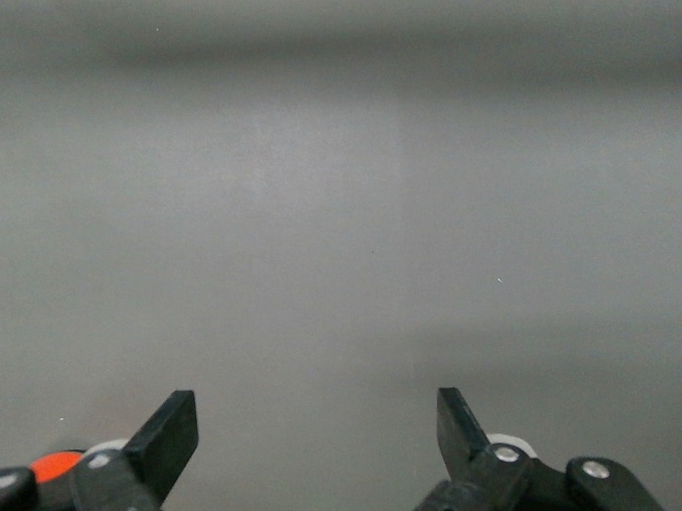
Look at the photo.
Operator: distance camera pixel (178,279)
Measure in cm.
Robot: 63.1 centimetres
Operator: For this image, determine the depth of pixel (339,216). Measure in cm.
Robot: 61.0 centimetres
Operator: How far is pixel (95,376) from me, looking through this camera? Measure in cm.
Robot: 65.2 centimetres
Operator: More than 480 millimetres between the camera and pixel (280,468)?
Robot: yes
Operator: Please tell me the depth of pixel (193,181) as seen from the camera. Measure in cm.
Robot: 61.7 centimetres
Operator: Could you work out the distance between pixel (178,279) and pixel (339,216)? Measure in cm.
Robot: 26.5 centimetres
